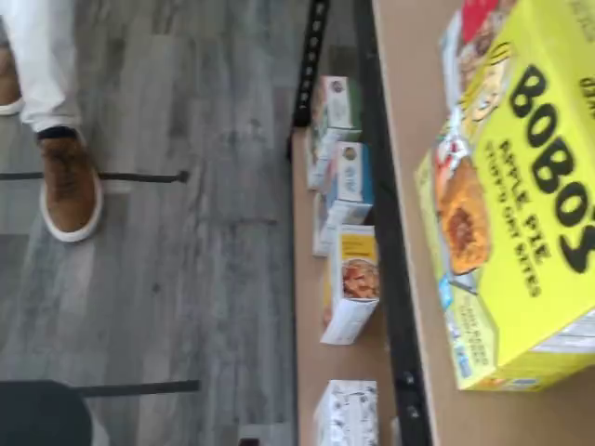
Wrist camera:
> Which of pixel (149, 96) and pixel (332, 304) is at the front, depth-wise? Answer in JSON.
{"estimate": "pixel (332, 304)"}
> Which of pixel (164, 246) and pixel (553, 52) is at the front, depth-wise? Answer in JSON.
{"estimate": "pixel (553, 52)"}
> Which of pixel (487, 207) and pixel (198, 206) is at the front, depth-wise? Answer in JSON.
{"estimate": "pixel (487, 207)"}
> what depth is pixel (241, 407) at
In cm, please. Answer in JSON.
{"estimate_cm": 103.0}
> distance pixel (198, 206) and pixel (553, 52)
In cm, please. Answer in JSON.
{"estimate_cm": 106.0}
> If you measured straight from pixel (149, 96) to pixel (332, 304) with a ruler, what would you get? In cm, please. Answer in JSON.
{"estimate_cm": 80.6}
